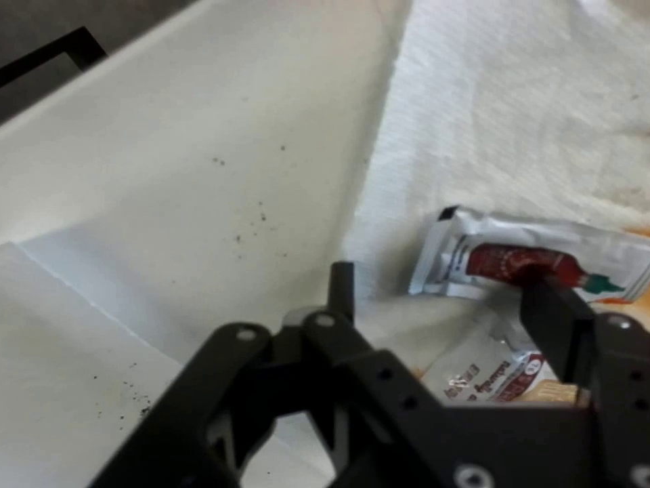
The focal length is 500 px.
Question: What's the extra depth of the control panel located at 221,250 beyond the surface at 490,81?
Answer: I don't see a control panel.

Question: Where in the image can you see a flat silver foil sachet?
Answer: 553,245

